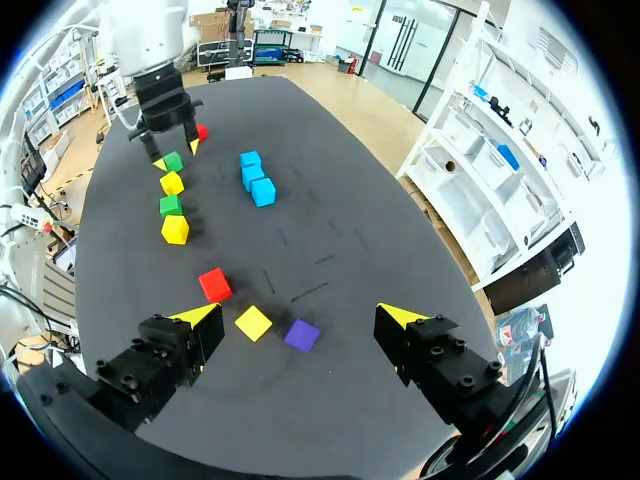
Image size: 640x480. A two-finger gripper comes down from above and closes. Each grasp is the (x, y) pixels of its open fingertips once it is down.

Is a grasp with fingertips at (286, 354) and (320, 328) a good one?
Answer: Yes

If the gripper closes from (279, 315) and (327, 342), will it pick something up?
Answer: Yes

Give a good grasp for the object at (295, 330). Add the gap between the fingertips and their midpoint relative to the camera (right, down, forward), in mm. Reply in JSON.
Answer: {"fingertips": [[280, 326], [318, 347]], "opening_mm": 53, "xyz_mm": [-10, 125, 233]}

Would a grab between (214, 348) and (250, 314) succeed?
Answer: No

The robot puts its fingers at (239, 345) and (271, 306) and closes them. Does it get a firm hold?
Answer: Yes

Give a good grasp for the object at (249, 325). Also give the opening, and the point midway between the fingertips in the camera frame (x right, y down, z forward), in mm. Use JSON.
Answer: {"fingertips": [[239, 310], [270, 340]], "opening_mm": 53, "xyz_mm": [-63, 110, 231]}

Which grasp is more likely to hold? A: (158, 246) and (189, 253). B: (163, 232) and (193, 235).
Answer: B

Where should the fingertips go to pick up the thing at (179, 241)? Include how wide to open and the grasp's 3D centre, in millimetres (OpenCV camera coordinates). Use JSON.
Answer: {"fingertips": [[158, 234], [199, 232]], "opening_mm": 71, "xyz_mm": [-191, 0, 271]}

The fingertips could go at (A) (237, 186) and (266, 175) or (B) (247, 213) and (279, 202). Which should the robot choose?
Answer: A

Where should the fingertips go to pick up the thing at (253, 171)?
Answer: [[232, 185], [273, 178]]

